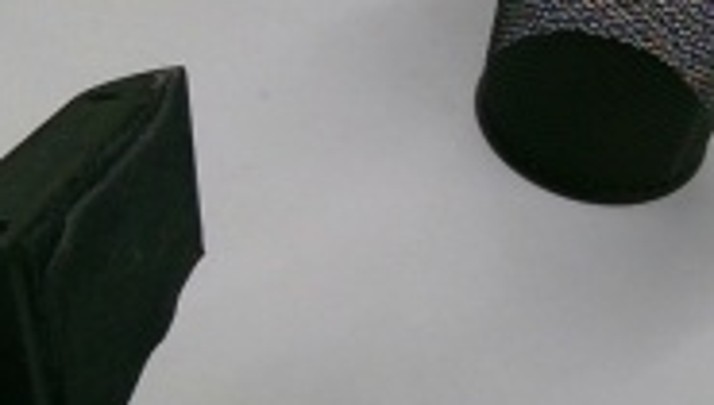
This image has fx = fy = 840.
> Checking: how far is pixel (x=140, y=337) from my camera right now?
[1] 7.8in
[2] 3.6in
[2] 3.6in
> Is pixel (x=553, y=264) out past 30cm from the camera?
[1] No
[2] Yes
[1] No
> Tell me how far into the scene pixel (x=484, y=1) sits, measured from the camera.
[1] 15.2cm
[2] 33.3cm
[2] 33.3cm
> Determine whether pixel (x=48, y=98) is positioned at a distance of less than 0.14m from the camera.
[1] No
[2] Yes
[1] No
